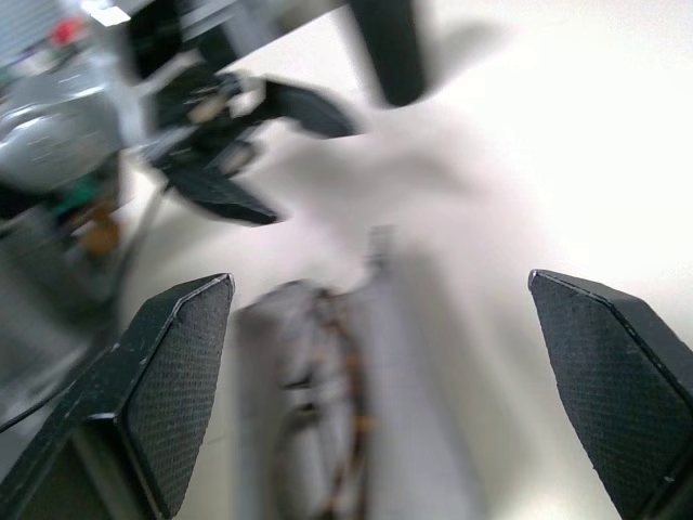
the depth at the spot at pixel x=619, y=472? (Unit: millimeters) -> 69 mm.
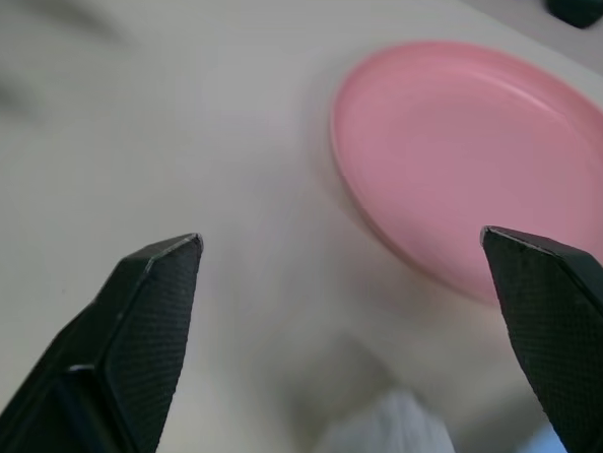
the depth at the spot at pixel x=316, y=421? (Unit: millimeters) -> 154 mm.
